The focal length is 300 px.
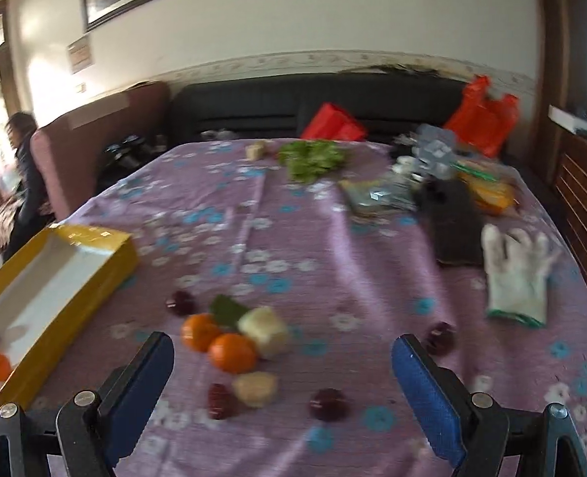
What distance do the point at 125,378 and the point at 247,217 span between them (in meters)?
0.37

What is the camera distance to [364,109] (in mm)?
1368

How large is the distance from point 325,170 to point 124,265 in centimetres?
36.4

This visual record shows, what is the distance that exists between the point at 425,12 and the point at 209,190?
157.1 cm

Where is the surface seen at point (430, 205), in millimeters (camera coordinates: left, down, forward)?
(-190, -47, 389)

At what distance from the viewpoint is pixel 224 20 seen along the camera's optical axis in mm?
1458

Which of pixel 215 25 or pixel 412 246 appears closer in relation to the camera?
pixel 412 246

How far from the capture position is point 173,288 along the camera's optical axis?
0.33 m

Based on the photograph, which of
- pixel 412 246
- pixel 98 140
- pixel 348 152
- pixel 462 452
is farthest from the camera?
pixel 98 140

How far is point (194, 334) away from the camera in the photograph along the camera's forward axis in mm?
241

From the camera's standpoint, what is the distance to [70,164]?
3.761ft

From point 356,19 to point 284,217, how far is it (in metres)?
1.50

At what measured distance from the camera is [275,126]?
1.50 metres

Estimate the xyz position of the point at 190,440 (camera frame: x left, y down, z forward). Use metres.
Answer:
(0.077, 0.153, 0.183)

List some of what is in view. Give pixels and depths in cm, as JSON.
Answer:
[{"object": "worktop", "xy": [336, 228], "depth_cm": 38.7}, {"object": "orange", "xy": [234, 352], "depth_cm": 22.1}]

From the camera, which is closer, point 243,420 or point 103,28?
point 243,420

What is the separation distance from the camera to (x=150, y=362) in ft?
0.27

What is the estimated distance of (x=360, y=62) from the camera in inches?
56.79
